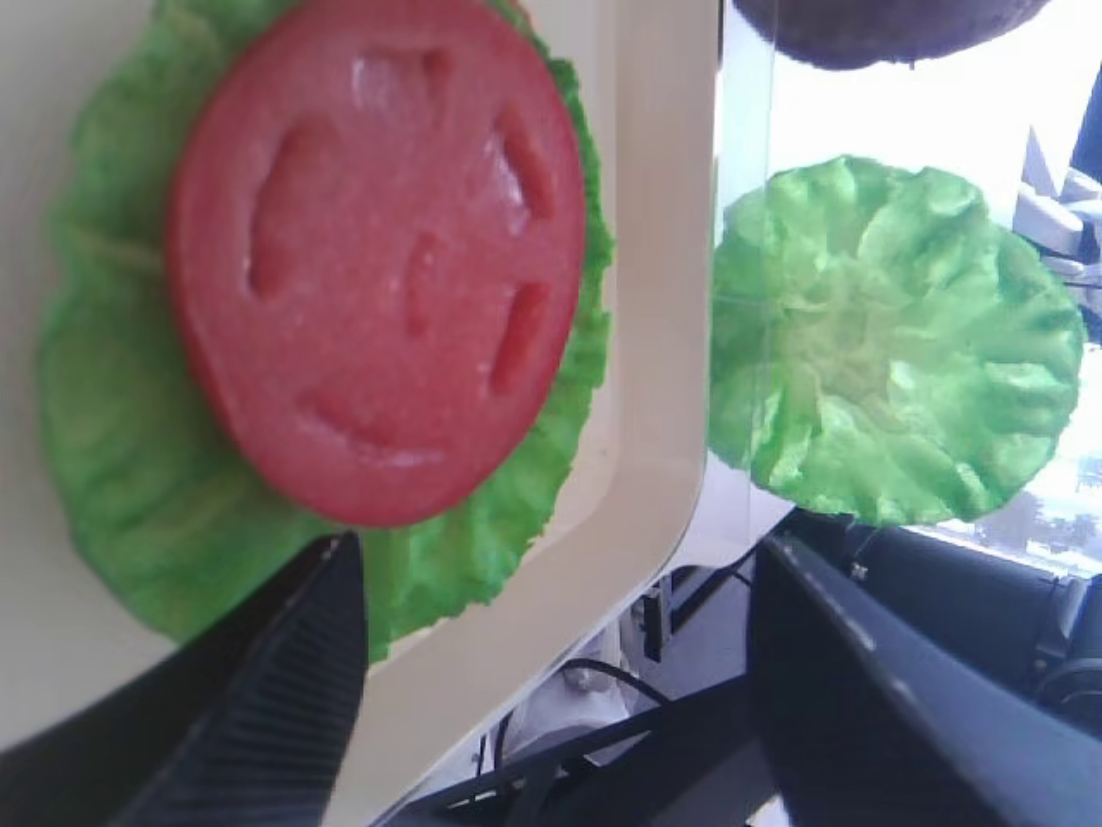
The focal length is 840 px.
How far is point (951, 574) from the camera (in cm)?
42.0
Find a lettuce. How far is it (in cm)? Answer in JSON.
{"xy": [897, 343], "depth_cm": 25.2}
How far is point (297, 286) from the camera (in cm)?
11.0
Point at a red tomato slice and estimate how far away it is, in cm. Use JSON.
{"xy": [376, 214], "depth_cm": 11.6}
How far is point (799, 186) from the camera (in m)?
0.25
